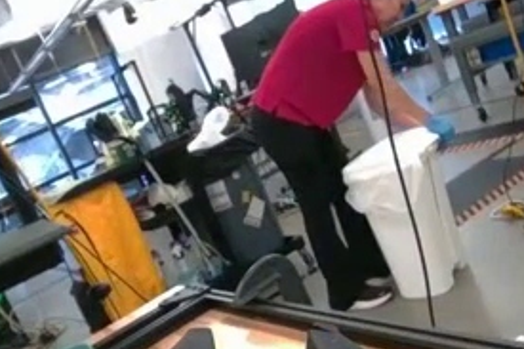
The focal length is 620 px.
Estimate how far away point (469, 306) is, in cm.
221.5
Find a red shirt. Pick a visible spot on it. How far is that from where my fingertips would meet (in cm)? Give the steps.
Where the fingertips would meet: pixel (266, 348), depth ≈ 10.9 cm
Red shirt: pixel (315, 77), depth ≈ 225.2 cm
Ahead = object depth - fingertip depth = 225.2 - 10.9 = 214.3 cm
Right of the fingertips ≈ 38.6 cm
Down from the fingertips ≈ -62.3 cm
Distance = √(ahead² + right² + down²) = √(214.3² + 38.6² + (-62.3)²) = 226.5 cm
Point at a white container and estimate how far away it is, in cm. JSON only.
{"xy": [370, 174], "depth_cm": 228.4}
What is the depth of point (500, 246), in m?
2.560
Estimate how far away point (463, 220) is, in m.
3.010
